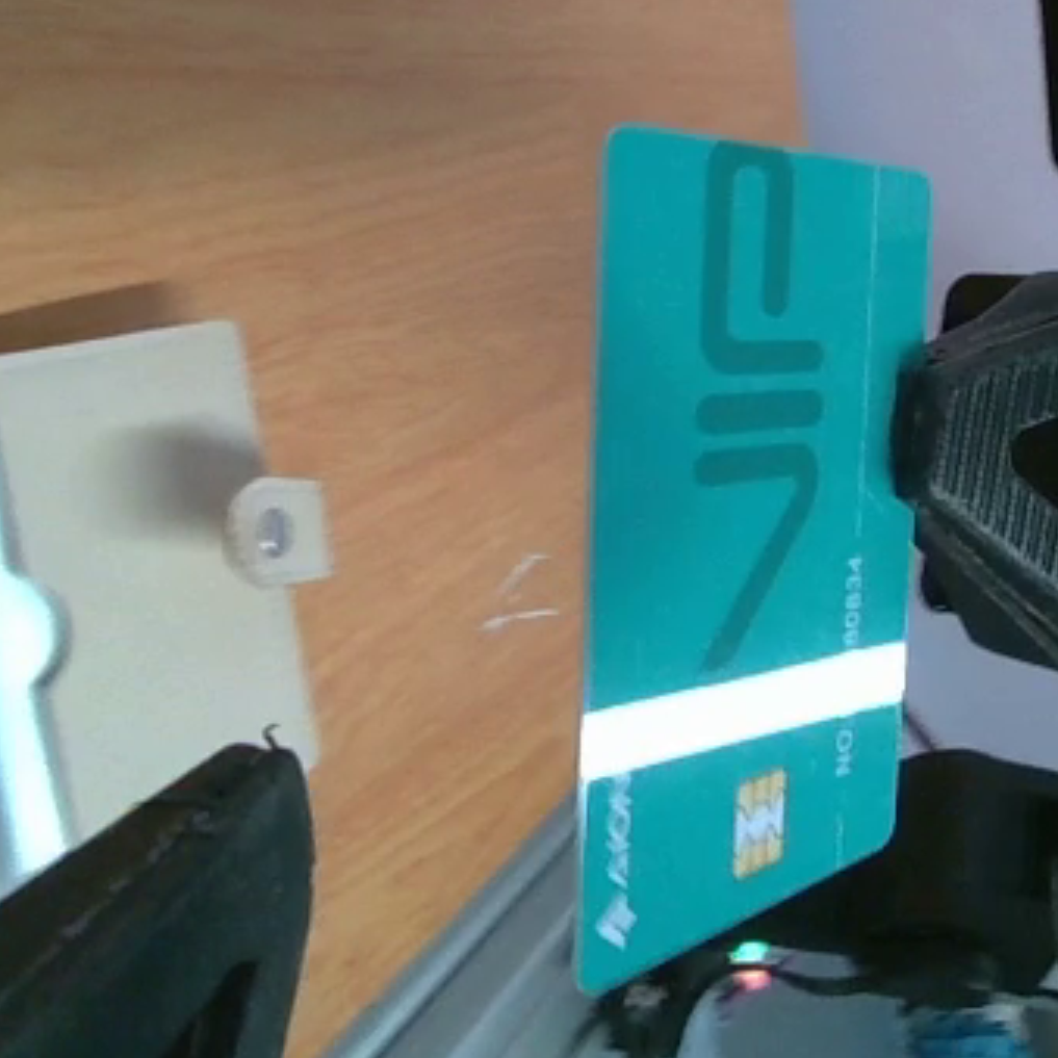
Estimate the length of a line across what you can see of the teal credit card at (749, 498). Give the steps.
Actual size ≈ 8.4 cm
Endpoints: (726, 932), (769, 150)
Apparent size = √((769 - 726)² + (932 - 150)²) = 783 px
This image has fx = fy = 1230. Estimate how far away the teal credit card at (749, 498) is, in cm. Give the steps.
Distance = focal length × actual size / apparent size = 1230 × 8.4 / 783 = 13.2 cm
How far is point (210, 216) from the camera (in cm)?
28.4
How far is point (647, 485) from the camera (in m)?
0.12
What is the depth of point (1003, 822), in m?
0.45
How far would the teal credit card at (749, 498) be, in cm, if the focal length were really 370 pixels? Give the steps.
Distance = focal length × actual size / apparent size = 370 × 8.4 / 783 = 4.0 cm
